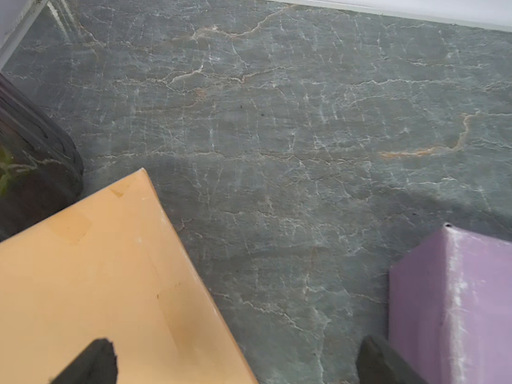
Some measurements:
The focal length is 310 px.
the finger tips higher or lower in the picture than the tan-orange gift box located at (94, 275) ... Lower.
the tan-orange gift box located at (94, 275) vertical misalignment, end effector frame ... 4.2 centimetres down.
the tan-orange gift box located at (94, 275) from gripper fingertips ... 11.9 centimetres.
